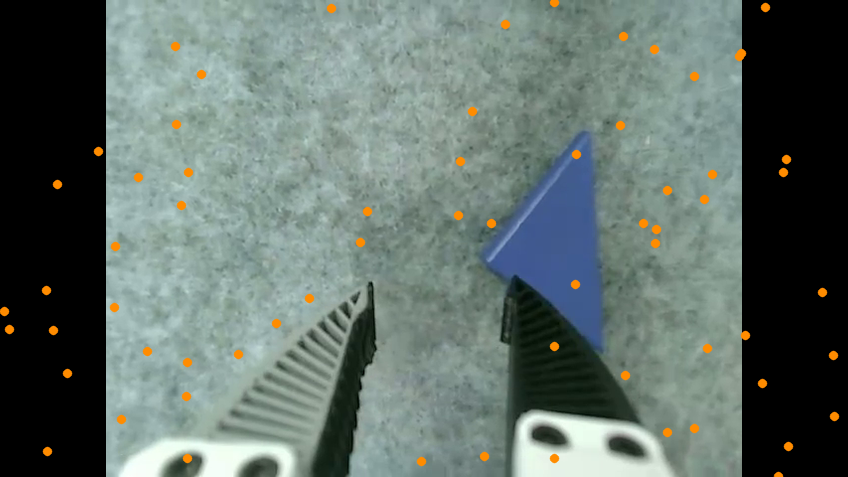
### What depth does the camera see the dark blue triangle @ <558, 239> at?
13.4cm

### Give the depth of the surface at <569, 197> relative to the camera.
13.2cm

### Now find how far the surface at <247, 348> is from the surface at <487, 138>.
9.6cm

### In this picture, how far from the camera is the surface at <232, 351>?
13.5cm

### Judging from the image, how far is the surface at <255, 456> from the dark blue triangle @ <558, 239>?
9.8cm

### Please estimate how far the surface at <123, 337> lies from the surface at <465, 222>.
10.6cm

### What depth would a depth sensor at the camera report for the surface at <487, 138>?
13.7cm

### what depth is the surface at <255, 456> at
6.8cm

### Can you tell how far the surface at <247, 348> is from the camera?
13.5cm

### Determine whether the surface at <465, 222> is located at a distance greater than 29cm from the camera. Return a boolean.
false

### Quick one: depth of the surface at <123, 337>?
13.1cm

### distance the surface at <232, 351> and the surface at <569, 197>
11.0cm

